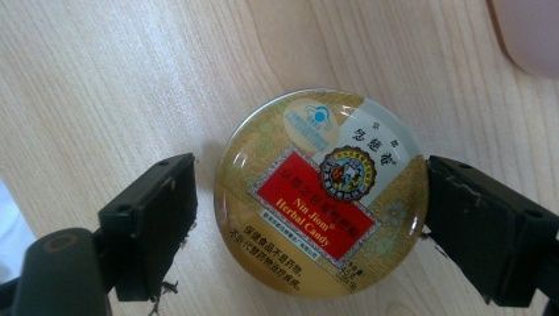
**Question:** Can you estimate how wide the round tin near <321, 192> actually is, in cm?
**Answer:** Looks like 6.0 centimeters.

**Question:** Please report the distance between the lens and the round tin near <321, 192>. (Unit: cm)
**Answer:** Somewhere near 9.3 centimeters.

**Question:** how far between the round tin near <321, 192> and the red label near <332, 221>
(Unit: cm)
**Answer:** Around 1.1 centimeters, point to point.

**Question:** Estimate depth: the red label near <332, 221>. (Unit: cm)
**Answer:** The red label near <332, 221> sits about 9.5 centimeters away.

